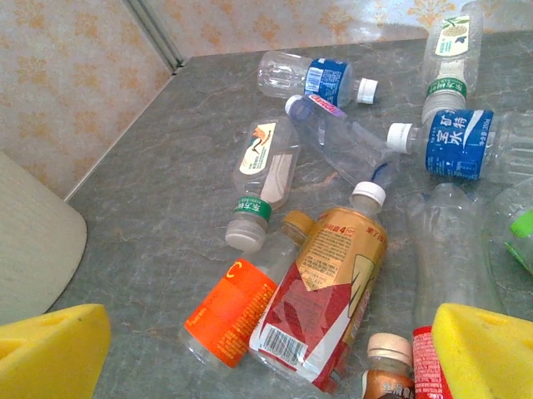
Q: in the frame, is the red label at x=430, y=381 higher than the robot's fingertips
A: No.
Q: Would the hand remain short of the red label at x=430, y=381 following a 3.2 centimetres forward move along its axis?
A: Yes.
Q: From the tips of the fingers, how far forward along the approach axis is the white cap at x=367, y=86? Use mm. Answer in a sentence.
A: In the pointing direction, the distance still to close between the jaws and the white cap at x=367, y=86 is 365 millimetres.
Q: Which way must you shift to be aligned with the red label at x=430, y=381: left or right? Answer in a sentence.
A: Relative to my fingers, the red label at x=430, y=381 is on my right.
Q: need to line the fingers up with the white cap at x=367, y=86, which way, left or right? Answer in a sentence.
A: In the photo, the white cap at x=367, y=86 is found to the right of the gripper.
